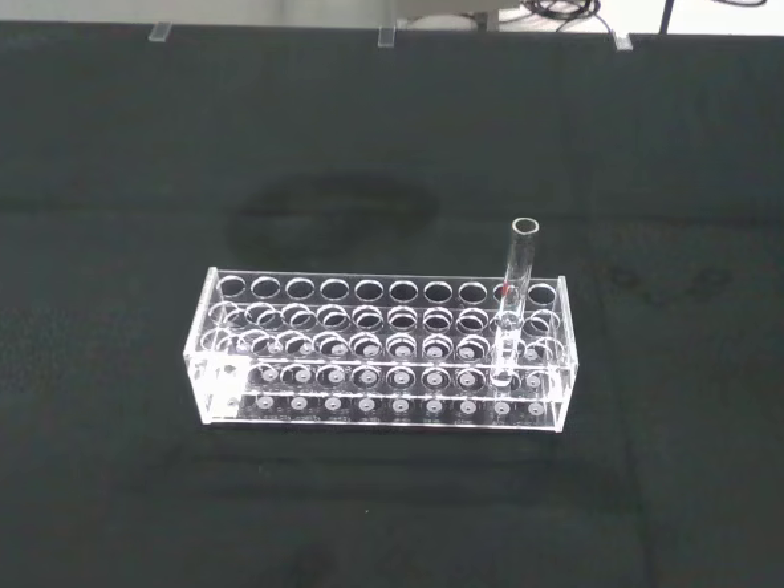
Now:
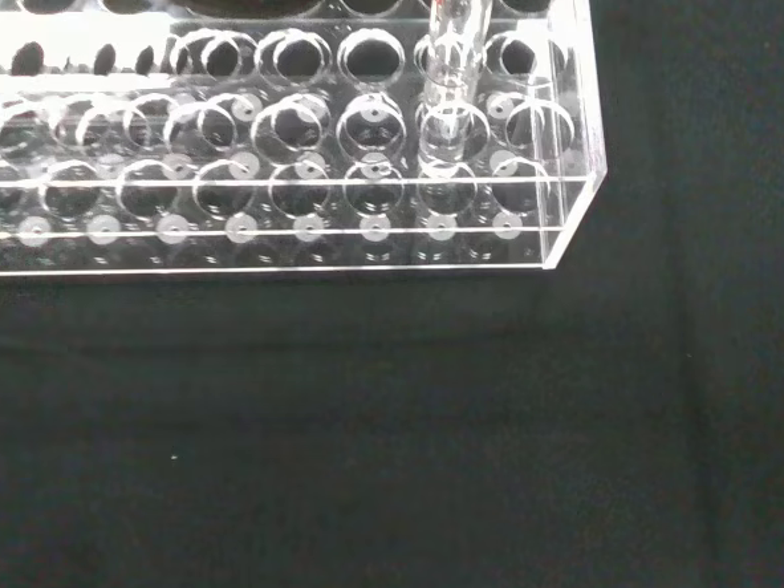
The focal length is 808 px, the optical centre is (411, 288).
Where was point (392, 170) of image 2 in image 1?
[482, 367]
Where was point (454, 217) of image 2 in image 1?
[509, 393]
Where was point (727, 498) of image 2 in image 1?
[658, 546]
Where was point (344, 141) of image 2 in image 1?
[459, 355]
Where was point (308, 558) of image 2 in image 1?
[437, 563]
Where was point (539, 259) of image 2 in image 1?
[552, 424]
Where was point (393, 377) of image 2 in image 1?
[478, 480]
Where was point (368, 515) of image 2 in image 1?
[467, 544]
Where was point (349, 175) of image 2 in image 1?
[462, 368]
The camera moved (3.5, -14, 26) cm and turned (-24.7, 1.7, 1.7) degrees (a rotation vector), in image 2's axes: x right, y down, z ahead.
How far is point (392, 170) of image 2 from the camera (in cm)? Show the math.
Same point in image 1: (482, 367)
Lens distortion: small
Without the rotation = (482, 367) rotated by (24.7, -1.7, -1.7) degrees = (458, 6)
Parallax in y = 6 - 170 = -164 px
Pixels from centre = 6 - 288 = -282 px
Depth = (focal length * move down - pixels from centre * move ahead) / parallax = (808 * (-14) - (-282) * 26) / (-164) = (-11312 - (-7332)) / (-164) = -3980 / (-164) = 24.3 cm
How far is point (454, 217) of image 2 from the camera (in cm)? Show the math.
Same point in image 1: (509, 393)
Lens distortion: small
Without the rotation = (509, 393) rotated by (24.7, -1.7, -1.7) degrees = (486, 34)
Parallax in y = 34 - 217 = -183 px
Pixels from centre = 34 - 288 = -254 px
Depth = (focal length * move down - pixels from centre * move ahead) / parallax = (808 * (-14) - (-254) * 26) / (-183) = (-11312 - (-6604)) / (-183) = -4708 / (-183) = 25.7 cm
